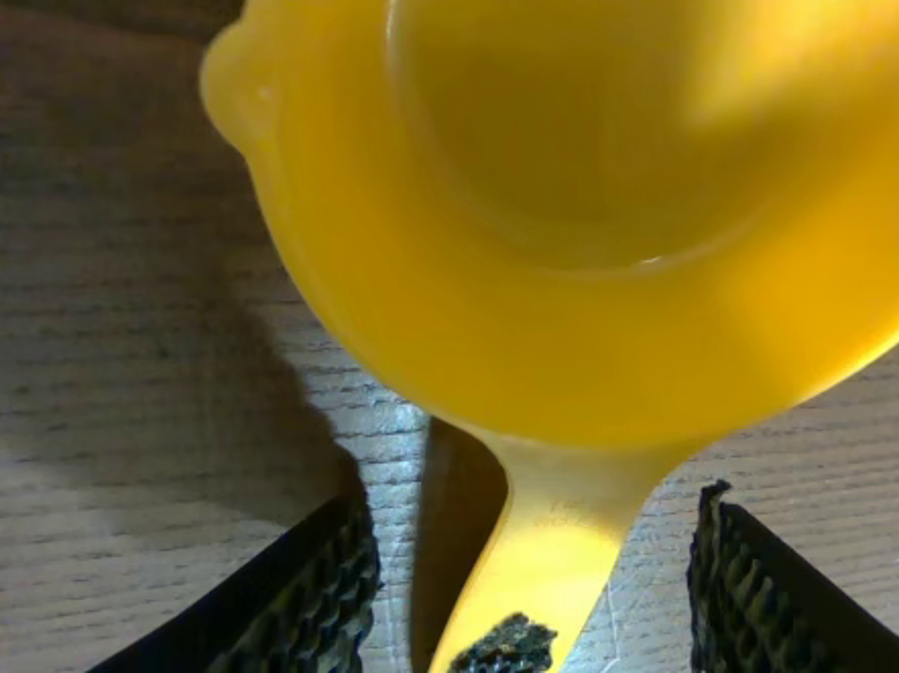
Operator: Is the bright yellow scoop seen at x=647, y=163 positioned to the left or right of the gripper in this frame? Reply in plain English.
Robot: Relative to the end effector, the bright yellow scoop seen at x=647, y=163 falls on the right.
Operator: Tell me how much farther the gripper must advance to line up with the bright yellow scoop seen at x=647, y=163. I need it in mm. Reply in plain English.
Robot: The approach-axis offset between the TCP and the bright yellow scoop seen at x=647, y=163 is 6 millimeters.
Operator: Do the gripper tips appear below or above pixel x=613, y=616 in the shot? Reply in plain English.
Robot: In the shot, the gripper tips are above pixel x=613, y=616.
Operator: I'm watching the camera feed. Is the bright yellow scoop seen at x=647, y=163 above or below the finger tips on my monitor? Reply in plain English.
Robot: In the picture, the bright yellow scoop seen at x=647, y=163 is above the finger tips.
